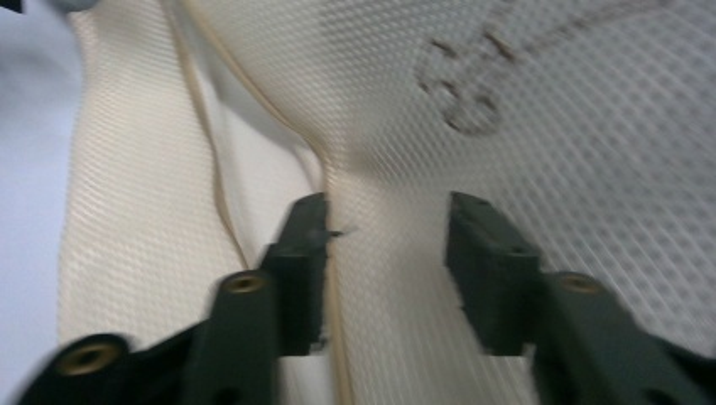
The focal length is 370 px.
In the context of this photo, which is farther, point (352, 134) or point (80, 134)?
point (80, 134)

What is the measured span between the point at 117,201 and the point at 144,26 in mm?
116

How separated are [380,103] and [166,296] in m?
0.124

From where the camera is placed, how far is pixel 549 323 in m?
0.066

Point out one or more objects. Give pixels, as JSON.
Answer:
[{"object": "mesh", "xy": [507, 127]}]

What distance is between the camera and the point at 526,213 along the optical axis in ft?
0.379

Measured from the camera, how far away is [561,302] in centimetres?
6.3

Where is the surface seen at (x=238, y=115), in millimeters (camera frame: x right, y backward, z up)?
(-65, -202, 48)

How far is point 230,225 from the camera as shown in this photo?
167mm

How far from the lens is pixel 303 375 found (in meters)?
0.136

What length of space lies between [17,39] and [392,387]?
339 millimetres

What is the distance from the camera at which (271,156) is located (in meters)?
0.188

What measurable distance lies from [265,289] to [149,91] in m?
0.199

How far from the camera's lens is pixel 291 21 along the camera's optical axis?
0.571 ft

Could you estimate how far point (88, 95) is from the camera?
0.217 m

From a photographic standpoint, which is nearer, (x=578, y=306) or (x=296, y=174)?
(x=578, y=306)

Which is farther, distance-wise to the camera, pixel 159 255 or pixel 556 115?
pixel 159 255

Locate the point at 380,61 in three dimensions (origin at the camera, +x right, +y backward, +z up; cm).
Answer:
(1.0, -16.0, 6.1)
